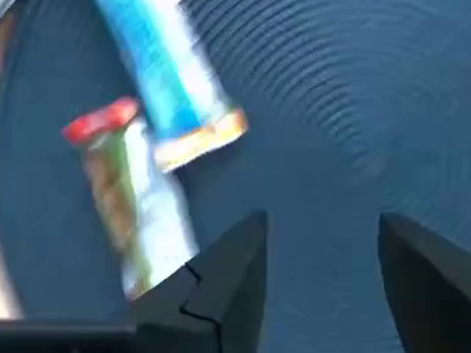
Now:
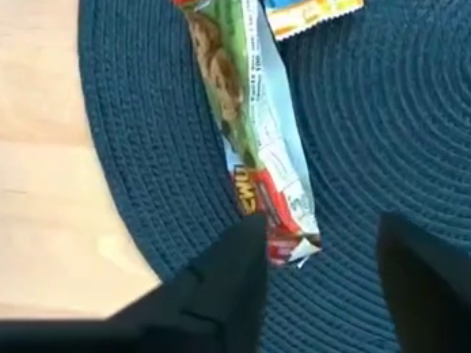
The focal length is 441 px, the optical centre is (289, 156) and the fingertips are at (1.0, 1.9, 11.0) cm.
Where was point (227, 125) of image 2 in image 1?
[122, 248]
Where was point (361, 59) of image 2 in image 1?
[245, 180]
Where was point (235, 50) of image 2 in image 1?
[129, 183]
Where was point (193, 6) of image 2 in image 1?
[88, 146]
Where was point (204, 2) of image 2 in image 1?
[98, 141]
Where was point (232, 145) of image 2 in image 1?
[128, 264]
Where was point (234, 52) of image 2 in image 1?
[128, 184]
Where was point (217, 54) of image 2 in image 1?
[113, 187]
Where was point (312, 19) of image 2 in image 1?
[195, 152]
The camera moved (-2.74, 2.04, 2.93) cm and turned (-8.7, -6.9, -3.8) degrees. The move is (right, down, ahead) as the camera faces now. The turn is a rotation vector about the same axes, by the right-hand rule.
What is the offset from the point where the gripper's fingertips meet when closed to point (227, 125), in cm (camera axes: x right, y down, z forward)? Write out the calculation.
Match in image 1: (122, 248)
Lens distortion: small
Corrected for the turn = (122, 248) rotated by (8.7, 6.9, 3.8) degrees = (180, 169)
Parallax in x = 180 − 227 = -47 px
Pixels from centre = 180 − 289 = -109 px
Depth = (focal length × move right − pixels from centre × move ahead) / parallax = (441 × (-2.74) − (-109) × 2.93) / (-47) = (-1208.34 − (-319.37)) / (-47) = -888.97 / (-47) = 18.9 cm
Right of the camera = (x − centre x) × depth / focal length = (227 − 289) × 18.9 / 441 = -2.7 cm
Down from the camera = (y − centre y) × depth / focal length = (125 − 156) × 18.9 / 441 = -1.3 cm
Offset = (right, down, depth) − fingertips = (-2.7, -1.3, 18.9) − (1.0, 1.9, 11.0) = (-3.7, -3.2, 7.9) cm
Between the fingers? no
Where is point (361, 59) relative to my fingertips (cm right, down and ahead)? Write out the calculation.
Match in image 1: (245, 180)
Lens distortion: small
Corrected for the turn = (245, 180) rotated by (8.7, 6.9, 3.8) degrees = (299, 112)
Parallax in x = 299 − 361 = -62 px
Pixels from centre = 299 − 289 = 10 px
Depth = (focal length × move right − pixels from centre × move ahead) / parallax = (441 × (-2.74) − 10 × 2.93) / (-62) = (-1208.34 − 29.3) / (-62) = -1237.64 / (-62) = 20.0 cm
Right of the camera = (x − centre x) × depth / focal length = (361 − 289) × 20.0 / 441 = 3.3 cm
Down from the camera = (y − centre y) × depth / focal length = (59 − 156) × 20.0 / 441 = -4.4 cm
Offset = (right, down, depth) − fingertips = (3.3, -4.4, 20.0) − (1.0, 1.9, 11.0) = (2.3, -6.3, 9.0) cm
Between the fingers? no
